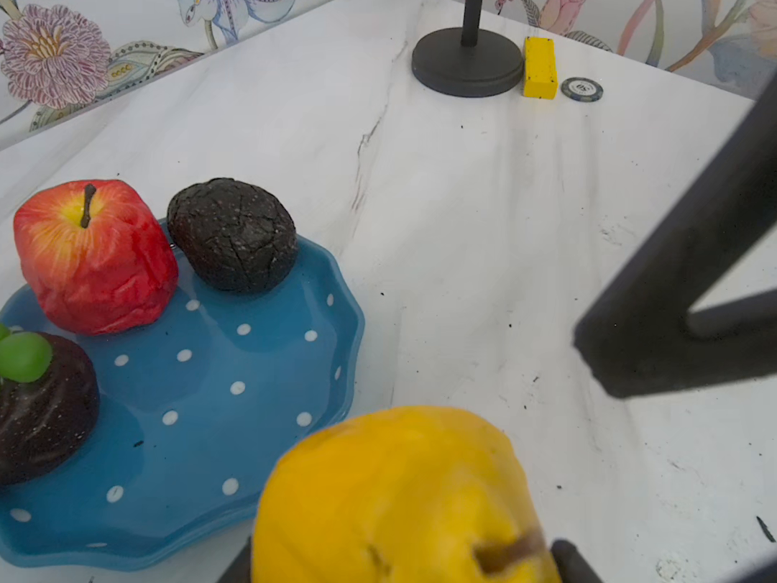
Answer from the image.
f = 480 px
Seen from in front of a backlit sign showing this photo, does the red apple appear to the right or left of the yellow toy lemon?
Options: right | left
left
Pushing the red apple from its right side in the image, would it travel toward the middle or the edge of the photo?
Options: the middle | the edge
the edge
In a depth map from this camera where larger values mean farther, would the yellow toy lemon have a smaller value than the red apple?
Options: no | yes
yes
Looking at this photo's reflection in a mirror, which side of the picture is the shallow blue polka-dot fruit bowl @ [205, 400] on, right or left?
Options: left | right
right
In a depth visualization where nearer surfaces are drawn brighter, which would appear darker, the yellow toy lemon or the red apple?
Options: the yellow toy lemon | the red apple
the red apple
